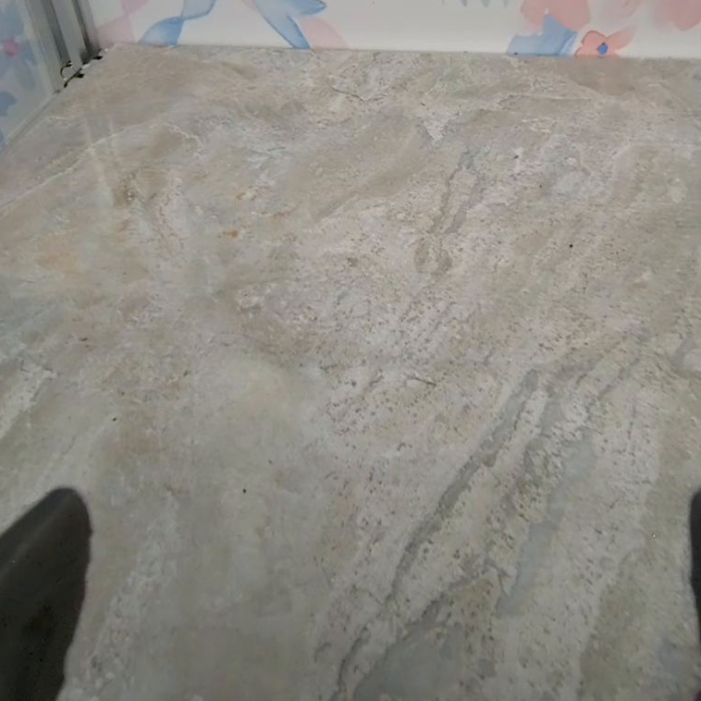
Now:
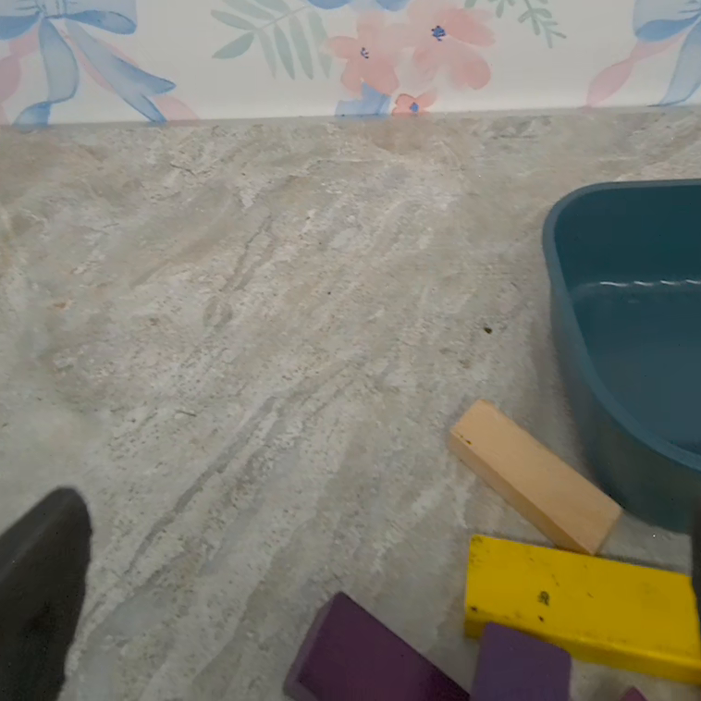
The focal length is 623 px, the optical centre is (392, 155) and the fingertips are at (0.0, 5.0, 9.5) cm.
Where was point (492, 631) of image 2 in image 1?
out of view
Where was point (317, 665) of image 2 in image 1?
out of view
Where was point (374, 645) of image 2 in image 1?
out of view
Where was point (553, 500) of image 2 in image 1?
out of view
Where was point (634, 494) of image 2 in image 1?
out of view
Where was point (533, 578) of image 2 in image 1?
out of view
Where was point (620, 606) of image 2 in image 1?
out of view
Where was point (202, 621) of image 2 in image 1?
[519, 689]
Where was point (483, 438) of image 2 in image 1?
out of view
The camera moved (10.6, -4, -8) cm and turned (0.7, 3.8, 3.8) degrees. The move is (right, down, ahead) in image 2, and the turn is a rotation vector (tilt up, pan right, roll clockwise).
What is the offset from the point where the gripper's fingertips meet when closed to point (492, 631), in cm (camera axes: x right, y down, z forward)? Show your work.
Match in image 1: out of view, so can't triangulate
Depth ≈ 21.3 cm
Right of the camera ≈ 3.4 cm
Down from the camera ≈ 15.2 cm
Offset = (right, down, depth) - fingertips = (3.4, 15.2, 21.3) - (0.0, 5.0, 9.5) = (3.4, 10.2, 11.8) cm
If I closed now, would that point be between the fingertips? no
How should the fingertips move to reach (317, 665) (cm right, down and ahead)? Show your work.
Match in image 1: out of view, so can't triangulate
Depth ≈ 21.3 cm
Right of the camera ≈ -2.5 cm
Down from the camera ≈ 16.3 cm
Offset = (right, down, depth) - fingertips = (-2.5, 16.3, 21.3) - (0.0, 5.0, 9.5) = (-2.5, 11.3, 11.8) cm
If I closed now, would that point be between the fingertips? no
